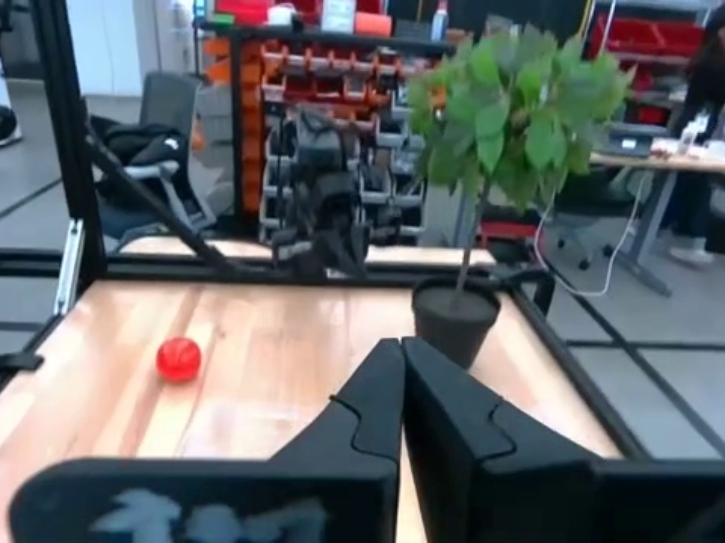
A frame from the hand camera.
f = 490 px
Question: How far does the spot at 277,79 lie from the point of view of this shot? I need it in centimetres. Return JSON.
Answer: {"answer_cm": 228.5}

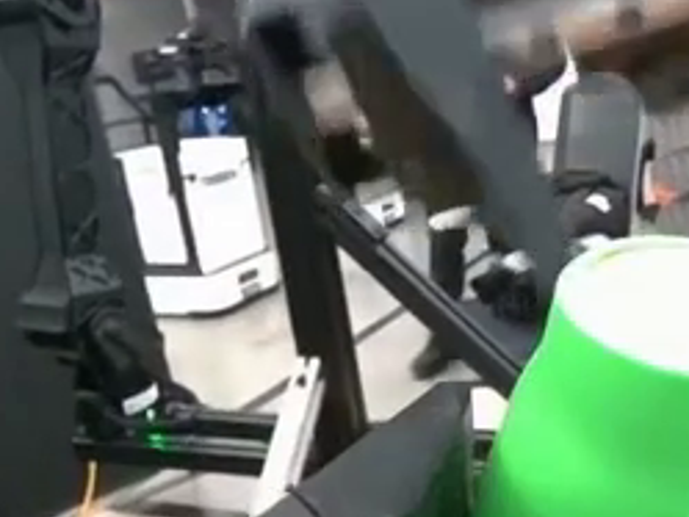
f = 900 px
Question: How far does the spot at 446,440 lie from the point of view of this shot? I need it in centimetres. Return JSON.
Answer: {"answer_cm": 8.6}

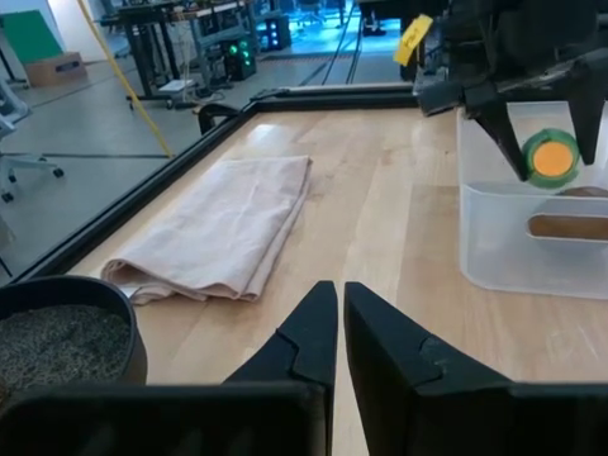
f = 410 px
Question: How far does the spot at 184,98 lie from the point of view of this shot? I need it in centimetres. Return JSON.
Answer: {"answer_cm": 411.4}

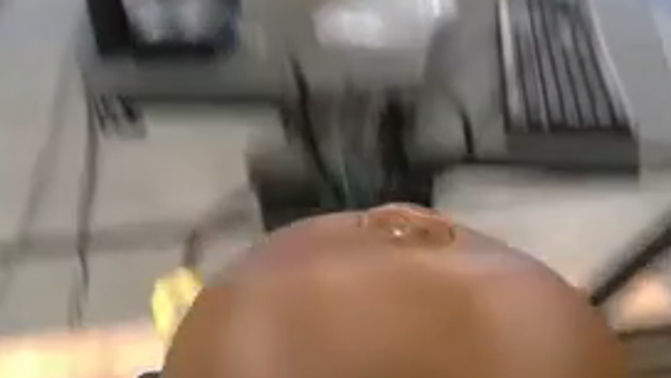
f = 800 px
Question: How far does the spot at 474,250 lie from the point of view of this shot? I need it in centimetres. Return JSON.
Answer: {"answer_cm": 7.8}

